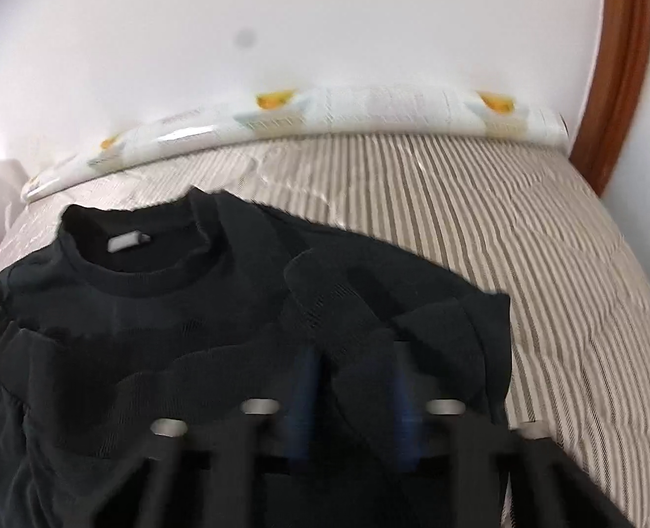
Check which of the surface at x=277, y=331 and the surface at x=153, y=103 is farther from the camera. -> the surface at x=153, y=103
Distance between the surface at x=169, y=396 and the surface at x=305, y=226 please
No need to be exact. -> about 135 mm
At what distance from the camera does the surface at x=438, y=331 appear? No need to be exact. -> about 128 mm
Is the surface at x=305, y=226 farther from the camera than the surface at x=169, y=396? Answer yes or no. -> yes
How much extra distance from the camera does the surface at x=372, y=188 have compared with the surface at x=496, y=454? No need to be exact. -> about 191 mm
